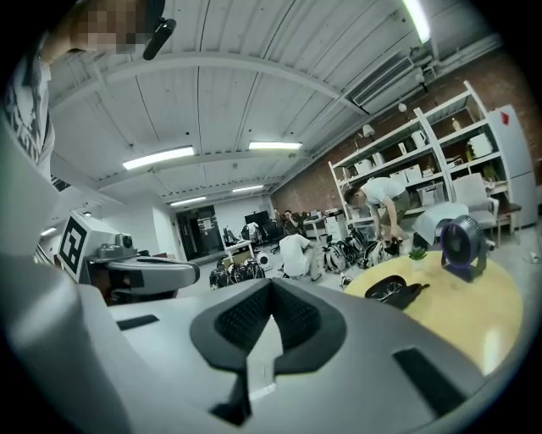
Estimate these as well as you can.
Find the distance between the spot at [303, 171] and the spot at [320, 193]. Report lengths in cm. 105.6 centimetres.
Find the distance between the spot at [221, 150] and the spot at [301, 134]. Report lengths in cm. 191.8 centimetres.
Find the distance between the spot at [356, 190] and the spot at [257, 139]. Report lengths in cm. 223.2 centimetres.
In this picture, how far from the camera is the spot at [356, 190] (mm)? 1445 millimetres.
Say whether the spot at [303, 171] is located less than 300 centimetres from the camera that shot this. No.
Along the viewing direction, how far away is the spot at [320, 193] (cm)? 386.7 centimetres.
